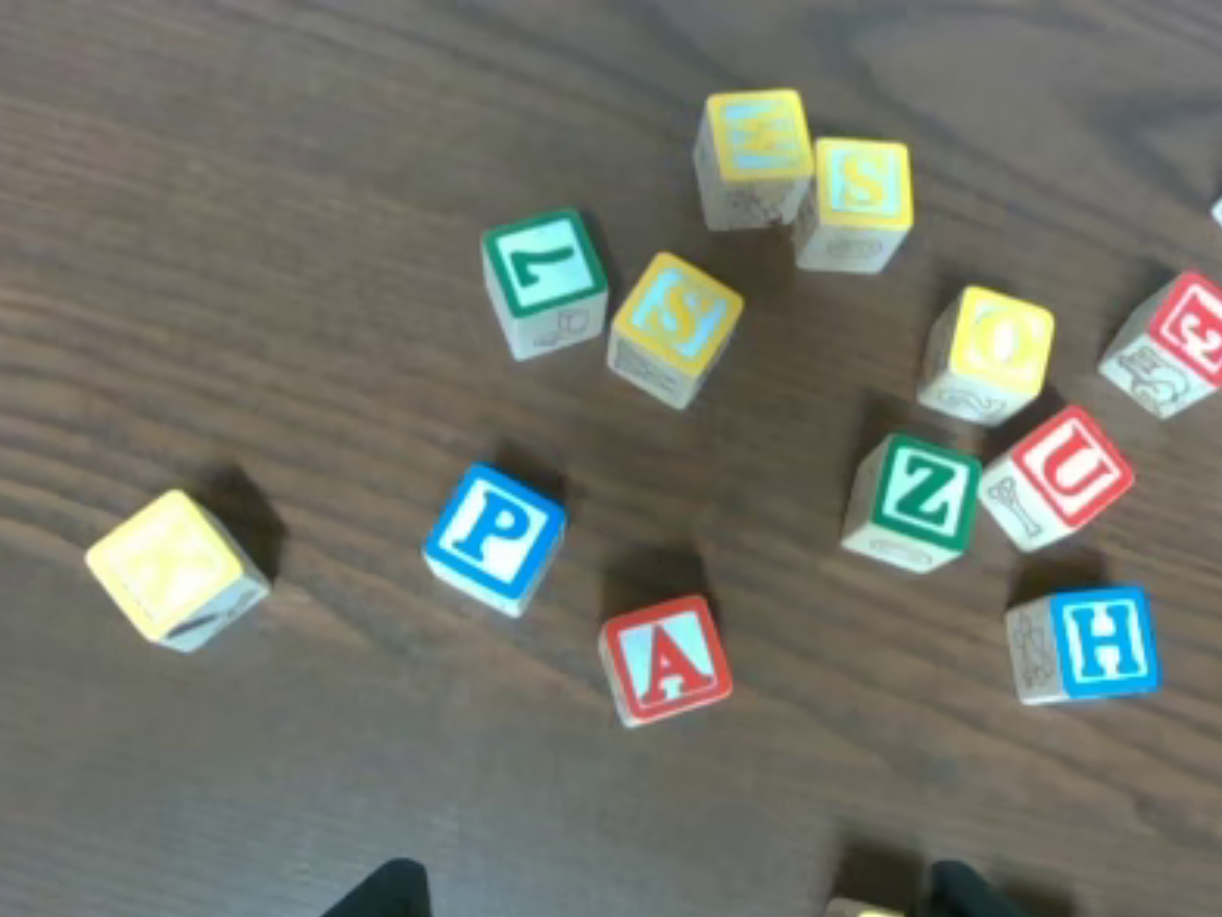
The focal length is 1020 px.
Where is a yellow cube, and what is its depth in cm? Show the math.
Location: (855, 216)
Edges: (851, 269), (859, 141)
Size in the image = sqrt((859 - 851)**2 + (269 - 141)**2) = 128 px
Real size ~ 3.9 cm
Distance from the camera = focal length * real size / size in the image = 1020 * 3.9 / 128 = 31.1 cm
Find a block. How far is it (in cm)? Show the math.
Location: (176, 572)
Edges: (126, 612), (227, 533)
Size in the image = sqrt((227 - 126)**2 + (612 - 533)**2) = 128 px
Real size ~ 3.2 cm
Distance from the camera = focal length * real size / size in the image = 1020 * 3.2 / 128 = 25.5 cm
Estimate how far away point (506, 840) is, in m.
0.292
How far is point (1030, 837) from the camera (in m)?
0.310
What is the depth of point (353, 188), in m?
0.327
